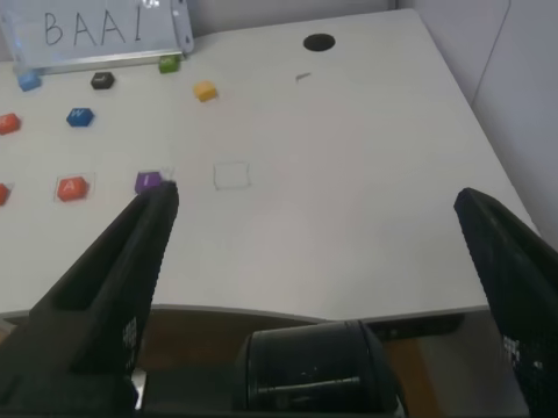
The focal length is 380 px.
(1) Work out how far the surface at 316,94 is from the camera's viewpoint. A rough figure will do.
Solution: Estimated at 612 millimeters.
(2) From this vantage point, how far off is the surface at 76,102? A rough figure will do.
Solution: Maybe 665 millimeters.
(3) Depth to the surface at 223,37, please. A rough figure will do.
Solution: It's about 737 millimeters away.
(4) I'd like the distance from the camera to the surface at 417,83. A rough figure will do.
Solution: Roughly 605 millimeters from the viewpoint.
